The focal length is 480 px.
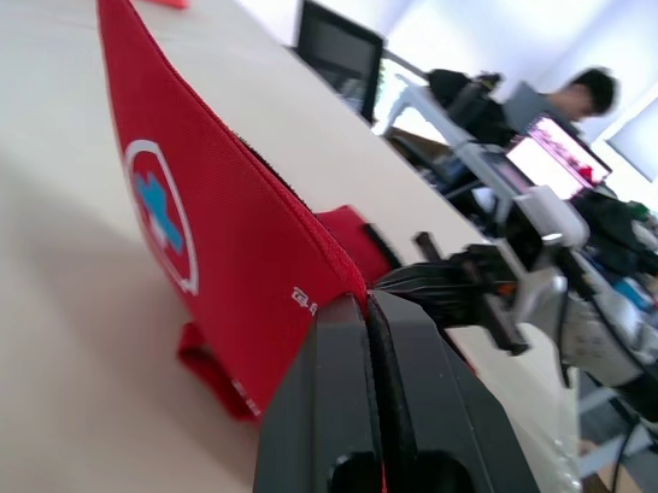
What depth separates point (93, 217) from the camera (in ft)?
0.85

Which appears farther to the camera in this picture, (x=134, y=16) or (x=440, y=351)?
(x=134, y=16)

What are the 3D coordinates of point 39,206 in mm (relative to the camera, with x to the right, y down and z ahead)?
(-151, -21, 243)

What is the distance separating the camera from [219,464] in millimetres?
202

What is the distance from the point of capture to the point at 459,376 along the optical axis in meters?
0.07

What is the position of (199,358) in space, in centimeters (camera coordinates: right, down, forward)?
(-6.3, 5.5, 22.9)

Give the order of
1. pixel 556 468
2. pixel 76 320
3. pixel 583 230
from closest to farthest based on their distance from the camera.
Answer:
1. pixel 76 320
2. pixel 583 230
3. pixel 556 468

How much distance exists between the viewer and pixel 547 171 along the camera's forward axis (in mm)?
1539

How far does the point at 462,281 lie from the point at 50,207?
253 millimetres

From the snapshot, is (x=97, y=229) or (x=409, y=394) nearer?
(x=409, y=394)

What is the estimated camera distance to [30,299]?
203mm

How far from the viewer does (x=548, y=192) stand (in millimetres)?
306

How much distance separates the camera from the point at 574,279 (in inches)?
11.72

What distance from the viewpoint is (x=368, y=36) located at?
1142 millimetres

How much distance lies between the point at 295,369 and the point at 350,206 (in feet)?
1.31

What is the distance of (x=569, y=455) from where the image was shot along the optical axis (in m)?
0.42

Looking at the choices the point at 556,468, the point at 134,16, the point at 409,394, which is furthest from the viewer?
the point at 556,468

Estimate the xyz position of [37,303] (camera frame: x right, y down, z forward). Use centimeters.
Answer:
(-12.8, 2.5, 20.4)

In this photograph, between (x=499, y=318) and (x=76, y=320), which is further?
(x=499, y=318)

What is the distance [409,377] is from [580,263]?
0.901ft

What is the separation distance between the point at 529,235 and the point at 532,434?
196 millimetres

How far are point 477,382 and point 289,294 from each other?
5.5cm

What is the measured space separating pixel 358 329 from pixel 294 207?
1.51 inches
